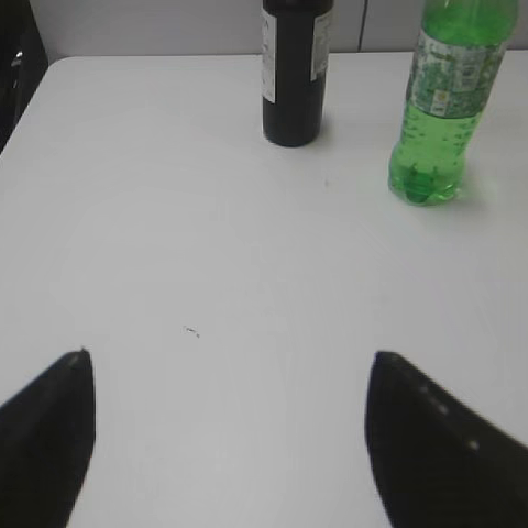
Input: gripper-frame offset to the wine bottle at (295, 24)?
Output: Right 0.057 m; up 0.088 m; forward 0.373 m.
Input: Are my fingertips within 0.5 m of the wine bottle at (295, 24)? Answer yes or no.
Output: Yes.
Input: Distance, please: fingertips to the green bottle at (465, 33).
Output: 0.323 m.
